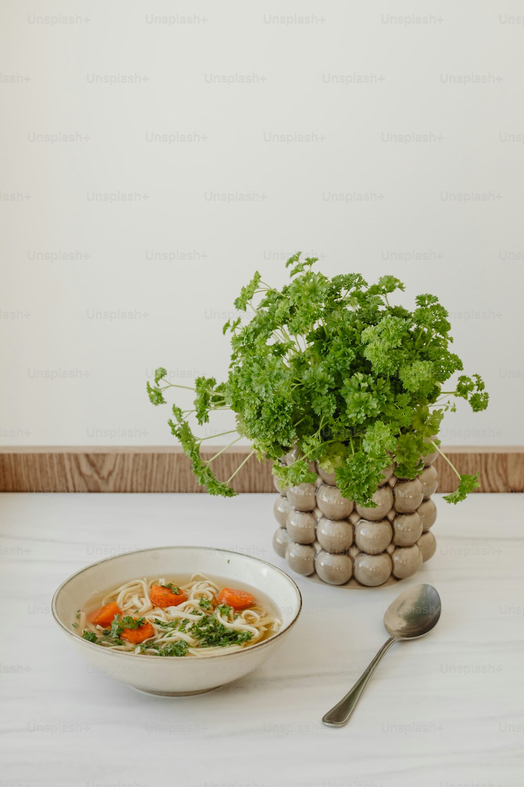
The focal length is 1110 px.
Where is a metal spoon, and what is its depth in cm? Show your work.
Pixel: (399, 626)
Endpoints: (330, 726), (432, 588)
Span in pixels = √((432 - 330)² + (726 - 588)²) = 172 px
Actual span ≈ 14.7 cm
Distance from the camera = focal length × actual span / span in pixels = 1110 × 14.7 / 172 = 94.9 cm
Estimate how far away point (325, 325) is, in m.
0.961
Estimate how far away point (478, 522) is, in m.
1.189
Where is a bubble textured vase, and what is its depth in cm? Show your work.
Pixel: (357, 530)
Endpoints: (274, 538), (434, 520)
Span in pixels = √((434 - 274)² + (538 - 520)²) = 161 px
Actual span ≈ 14.7 cm
Distance from the camera = focal length × actual span / span in pixels = 1110 × 14.7 / 161 = 101.3 cm
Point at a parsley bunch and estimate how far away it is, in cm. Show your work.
Pixel: (333, 382)
Endpoints: (147, 387), (479, 378)
Span in pixels = √((479 - 147)² + (387 - 378)²) = 332 px
Actual span ≈ 28.8 cm
Distance from the camera = focal length × actual span / span in pixels = 1110 × 28.8 / 332 = 96.3 cm
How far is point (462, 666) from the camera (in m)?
0.903
